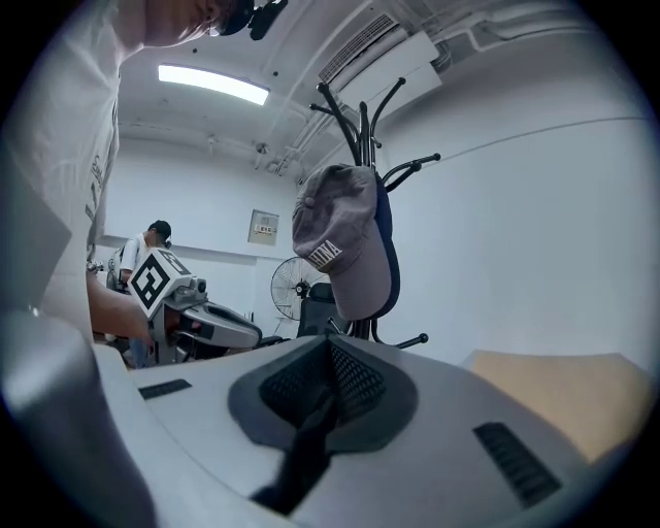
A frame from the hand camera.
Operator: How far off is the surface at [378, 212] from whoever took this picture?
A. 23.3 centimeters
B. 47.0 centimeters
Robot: A
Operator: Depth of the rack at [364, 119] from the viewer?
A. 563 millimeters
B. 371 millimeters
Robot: B
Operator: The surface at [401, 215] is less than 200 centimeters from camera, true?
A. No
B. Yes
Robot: B
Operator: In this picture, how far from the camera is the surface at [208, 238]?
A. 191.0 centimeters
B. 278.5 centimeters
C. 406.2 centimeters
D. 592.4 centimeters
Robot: A
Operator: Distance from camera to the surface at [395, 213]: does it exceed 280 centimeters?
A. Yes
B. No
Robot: B
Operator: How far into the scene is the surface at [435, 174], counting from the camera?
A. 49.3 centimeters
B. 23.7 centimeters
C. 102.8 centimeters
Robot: C
